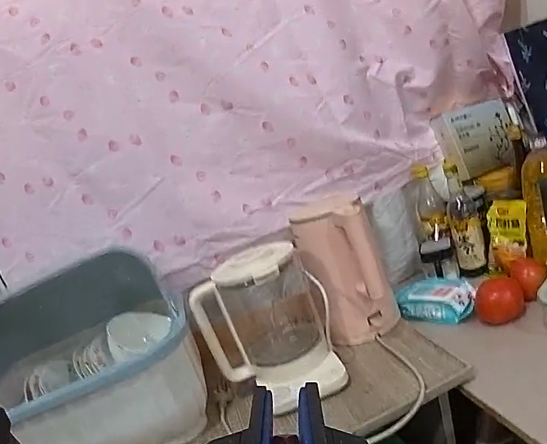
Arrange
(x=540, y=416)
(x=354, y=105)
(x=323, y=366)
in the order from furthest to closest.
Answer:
(x=354, y=105) > (x=323, y=366) > (x=540, y=416)

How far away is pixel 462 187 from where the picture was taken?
941mm

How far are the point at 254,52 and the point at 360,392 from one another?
25.43 inches

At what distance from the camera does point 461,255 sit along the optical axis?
0.890 m

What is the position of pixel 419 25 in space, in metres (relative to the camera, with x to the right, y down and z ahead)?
(0.321, -0.454, 0.915)

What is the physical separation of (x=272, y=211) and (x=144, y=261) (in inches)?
11.75

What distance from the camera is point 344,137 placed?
35.87 inches

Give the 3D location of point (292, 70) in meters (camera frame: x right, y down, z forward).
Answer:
(0.037, -0.305, 0.869)

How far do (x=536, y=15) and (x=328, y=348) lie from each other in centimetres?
97.0

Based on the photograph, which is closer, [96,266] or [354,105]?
[96,266]

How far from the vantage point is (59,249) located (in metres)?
0.797

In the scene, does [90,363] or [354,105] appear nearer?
[90,363]

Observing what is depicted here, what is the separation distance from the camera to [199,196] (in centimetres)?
85.1

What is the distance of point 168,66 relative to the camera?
0.803m

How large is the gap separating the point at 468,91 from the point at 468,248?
409 millimetres

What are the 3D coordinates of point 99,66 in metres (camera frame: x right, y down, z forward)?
(-0.323, -0.300, 0.768)

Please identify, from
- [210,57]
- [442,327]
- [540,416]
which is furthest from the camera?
[210,57]

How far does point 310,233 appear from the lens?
735 millimetres

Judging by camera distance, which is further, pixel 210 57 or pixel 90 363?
pixel 210 57

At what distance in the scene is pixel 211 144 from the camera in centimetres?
84.5

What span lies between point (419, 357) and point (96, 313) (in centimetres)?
57.1

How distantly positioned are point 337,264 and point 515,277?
12.93 inches

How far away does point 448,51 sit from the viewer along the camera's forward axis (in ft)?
3.097
